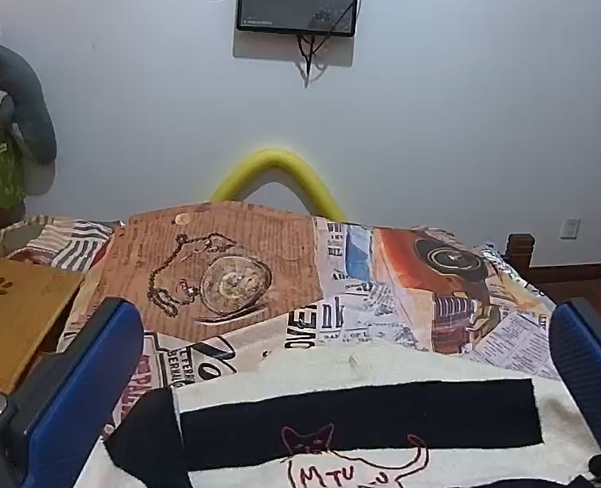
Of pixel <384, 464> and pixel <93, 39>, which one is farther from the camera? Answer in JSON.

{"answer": "pixel <93, 39>"}

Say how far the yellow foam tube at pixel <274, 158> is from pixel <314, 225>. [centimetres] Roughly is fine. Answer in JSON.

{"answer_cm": 73}

